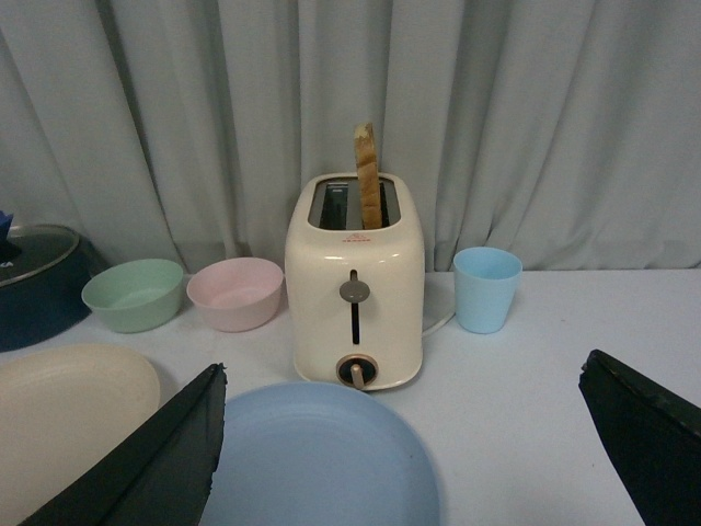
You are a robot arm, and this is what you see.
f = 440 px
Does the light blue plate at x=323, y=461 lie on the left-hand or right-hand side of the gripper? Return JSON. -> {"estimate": "left"}
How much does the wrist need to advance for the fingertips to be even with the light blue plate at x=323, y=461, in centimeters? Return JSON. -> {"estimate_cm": 15.8}
